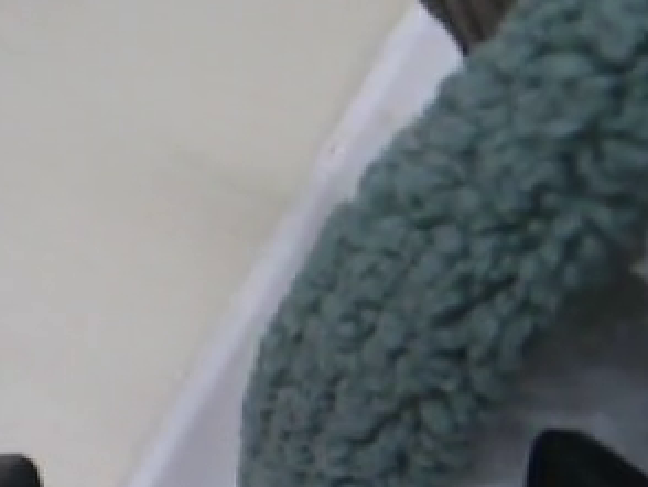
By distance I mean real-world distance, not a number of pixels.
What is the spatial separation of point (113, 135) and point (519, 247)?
191mm

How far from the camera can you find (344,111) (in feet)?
0.93

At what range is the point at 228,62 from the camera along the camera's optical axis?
0.29 m

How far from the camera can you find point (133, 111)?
290 mm

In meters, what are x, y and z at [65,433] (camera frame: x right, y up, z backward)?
(-0.060, -0.044, -0.248)

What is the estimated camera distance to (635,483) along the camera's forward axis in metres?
0.10

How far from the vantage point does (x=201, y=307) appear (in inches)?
10.24

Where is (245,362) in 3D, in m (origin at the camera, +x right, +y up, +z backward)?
(-0.018, -0.028, -0.251)

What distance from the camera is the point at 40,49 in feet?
1.00

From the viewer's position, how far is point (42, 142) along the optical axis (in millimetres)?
288

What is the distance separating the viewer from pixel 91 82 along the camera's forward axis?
29.6cm

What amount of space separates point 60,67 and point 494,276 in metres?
0.21

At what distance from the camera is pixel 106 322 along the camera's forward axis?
26.0cm

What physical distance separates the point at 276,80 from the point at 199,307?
69 millimetres

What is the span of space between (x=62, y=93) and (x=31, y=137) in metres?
0.02

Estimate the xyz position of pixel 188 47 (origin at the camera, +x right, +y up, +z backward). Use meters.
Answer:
(-0.037, 0.054, -0.299)

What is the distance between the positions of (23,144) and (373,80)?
9.5cm

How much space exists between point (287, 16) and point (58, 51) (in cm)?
6.5
